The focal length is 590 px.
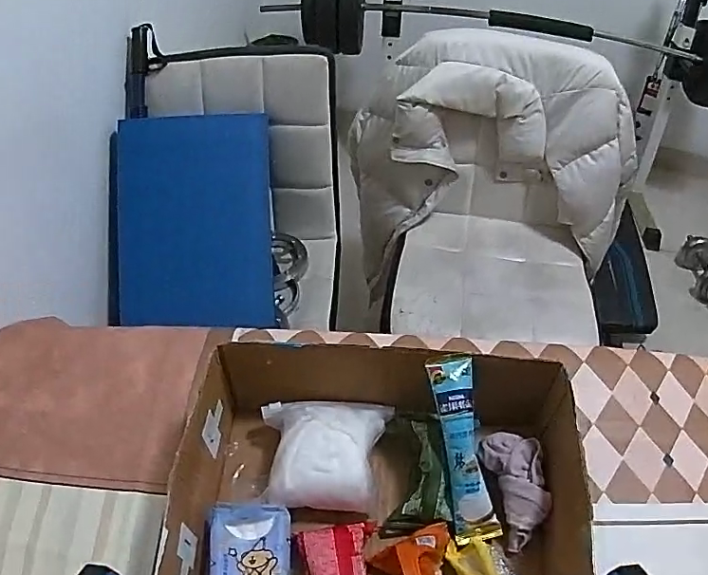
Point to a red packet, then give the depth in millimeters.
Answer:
[332, 572], 429 millimeters

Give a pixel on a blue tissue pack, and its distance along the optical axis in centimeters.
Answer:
(247, 558), 44.3 centimeters

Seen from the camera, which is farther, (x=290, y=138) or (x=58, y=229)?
(x=290, y=138)

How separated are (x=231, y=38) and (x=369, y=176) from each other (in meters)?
0.761

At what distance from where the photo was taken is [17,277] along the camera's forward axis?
0.723m

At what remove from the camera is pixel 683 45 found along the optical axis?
1.590 meters

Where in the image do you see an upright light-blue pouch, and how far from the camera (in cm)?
(460, 449), 47.4 cm

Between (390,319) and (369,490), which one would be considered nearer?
(369,490)

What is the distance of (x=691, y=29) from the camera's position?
1.548 meters

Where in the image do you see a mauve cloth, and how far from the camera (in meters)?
(517, 477), 0.480 meters

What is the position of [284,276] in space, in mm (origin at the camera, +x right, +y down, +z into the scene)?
(-137, -23, 1141)

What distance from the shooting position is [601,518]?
0.498 metres

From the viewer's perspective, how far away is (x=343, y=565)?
1.425ft

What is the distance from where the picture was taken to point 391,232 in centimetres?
126.8

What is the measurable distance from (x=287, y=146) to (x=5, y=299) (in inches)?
23.71

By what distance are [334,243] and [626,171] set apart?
0.638 m

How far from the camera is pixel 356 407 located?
1.777ft

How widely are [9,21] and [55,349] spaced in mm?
460

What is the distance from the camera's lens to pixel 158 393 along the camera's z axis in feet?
1.992

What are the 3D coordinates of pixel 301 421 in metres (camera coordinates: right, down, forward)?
(-0.048, 0.121, 0.511)

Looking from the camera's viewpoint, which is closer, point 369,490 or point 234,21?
point 369,490

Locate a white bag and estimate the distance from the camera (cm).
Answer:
(323, 454), 48.9 cm

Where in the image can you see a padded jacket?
[490,148]
